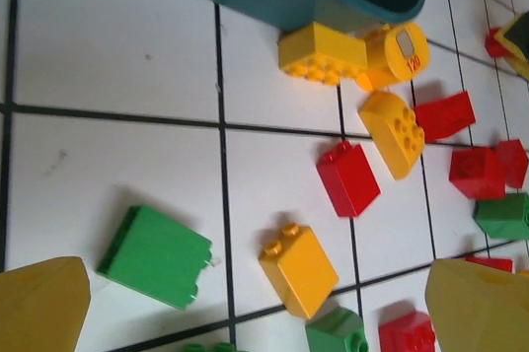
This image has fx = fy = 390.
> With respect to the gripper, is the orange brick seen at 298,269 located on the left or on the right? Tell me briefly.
Right, that's it.
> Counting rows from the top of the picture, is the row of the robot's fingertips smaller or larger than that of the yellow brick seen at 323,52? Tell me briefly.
The row number is larger for the robot's fingertips.
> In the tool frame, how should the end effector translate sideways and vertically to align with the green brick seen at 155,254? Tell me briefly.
Move the gripper 4.2 cm left and 4.4 cm down.
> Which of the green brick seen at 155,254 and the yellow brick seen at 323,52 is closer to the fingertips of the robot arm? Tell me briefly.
Go with the green brick.
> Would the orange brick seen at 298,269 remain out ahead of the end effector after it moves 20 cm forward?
Nope
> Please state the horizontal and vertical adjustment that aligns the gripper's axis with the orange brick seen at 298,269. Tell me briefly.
Move 2.3 cm right and 8.3 cm down.
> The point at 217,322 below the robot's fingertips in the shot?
Yep.
